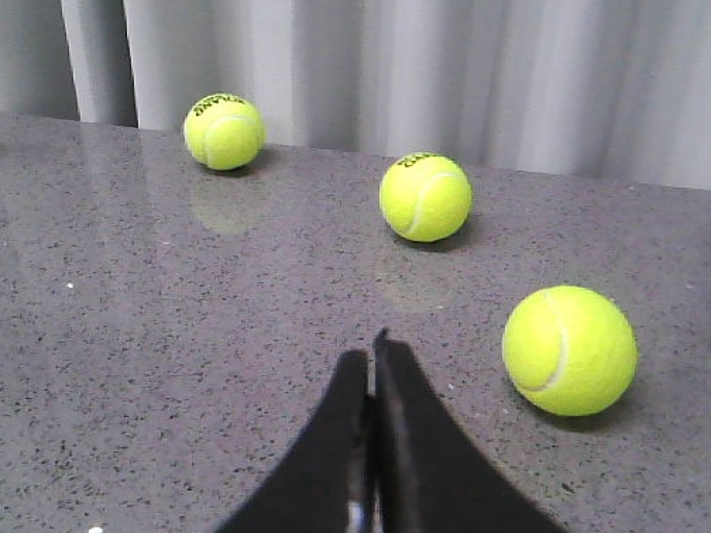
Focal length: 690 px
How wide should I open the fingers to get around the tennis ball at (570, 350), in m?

0.067m or so.

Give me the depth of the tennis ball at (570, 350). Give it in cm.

The camera is 34.3cm from the tennis ball at (570, 350).

